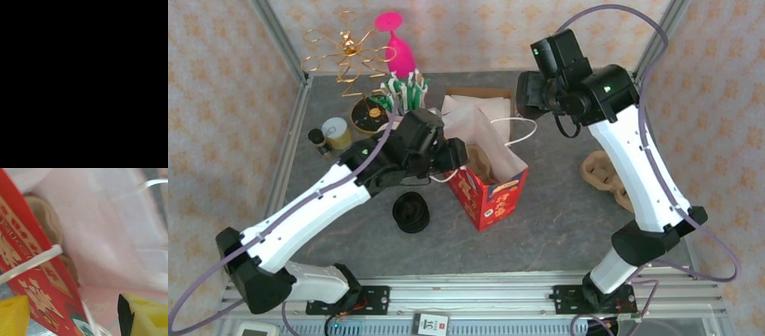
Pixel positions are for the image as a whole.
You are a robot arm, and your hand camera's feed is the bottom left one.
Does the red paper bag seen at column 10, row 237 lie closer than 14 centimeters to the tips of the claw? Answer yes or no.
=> Yes
